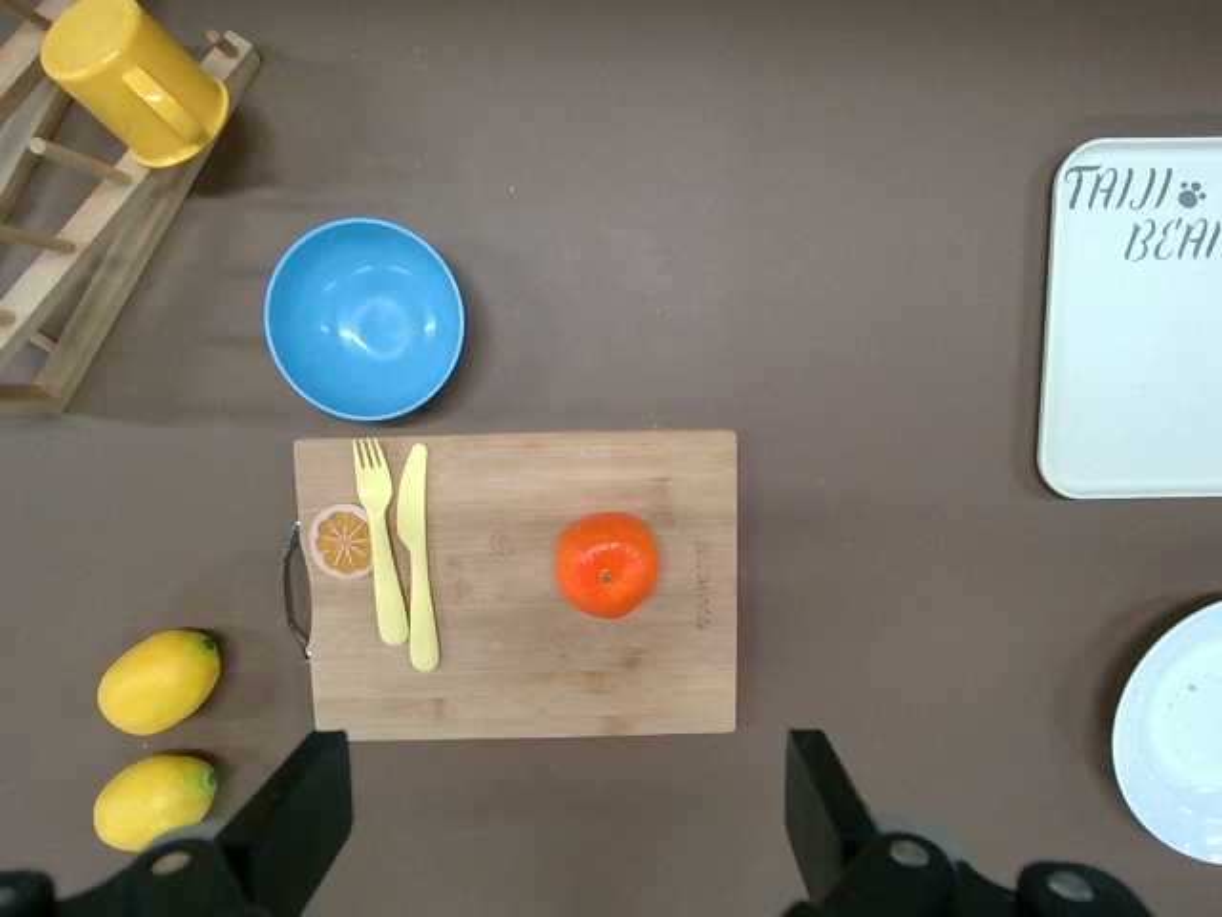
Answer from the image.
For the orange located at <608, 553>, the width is 7 centimeters.
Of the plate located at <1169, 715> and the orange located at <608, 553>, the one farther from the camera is the plate.
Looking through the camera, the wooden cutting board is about 57 centimeters away.
